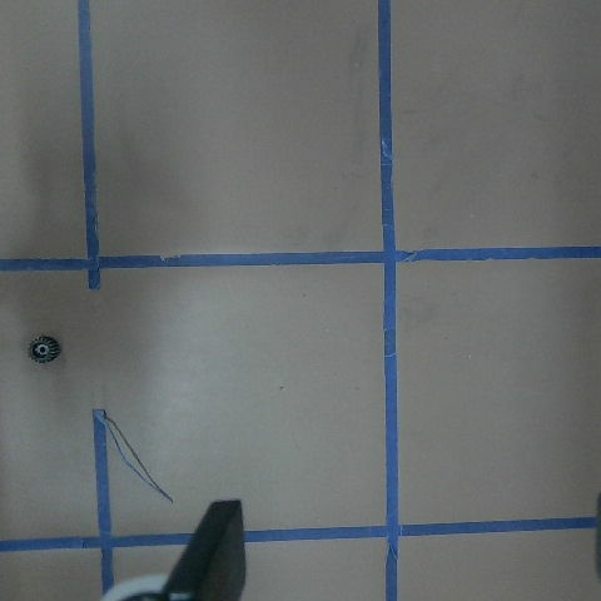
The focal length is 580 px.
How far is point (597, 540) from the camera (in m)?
0.146
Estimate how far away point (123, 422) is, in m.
0.493
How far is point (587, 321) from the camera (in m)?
0.506
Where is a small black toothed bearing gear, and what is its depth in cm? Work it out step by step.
Location: (43, 349)
Edges: (30, 356), (58, 342)
Apparent size = √((58 - 30)² + (356 - 342)²) = 31 px
Physical size ≈ 2.5 cm
Distance from the camera = focal length · physical size / apparent size = 580 · 2.5 / 31 = 46.8 cm
